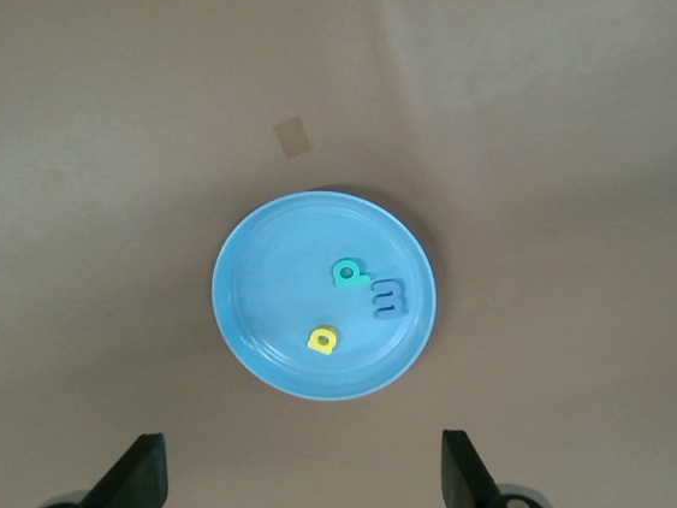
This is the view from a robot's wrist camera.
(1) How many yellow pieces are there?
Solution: There is one yellow piece.
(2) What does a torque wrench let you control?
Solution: It lets you control how tightly a bolt or nut is turned.
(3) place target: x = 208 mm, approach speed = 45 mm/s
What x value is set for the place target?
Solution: 208 mm
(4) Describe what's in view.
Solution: A round blue plate holding a few small colored letter-shaped pieces sits on a plain tan surface, with two dark gripper fingers at the bottom edge.
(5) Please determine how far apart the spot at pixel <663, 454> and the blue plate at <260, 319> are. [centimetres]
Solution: 41.8 centimetres
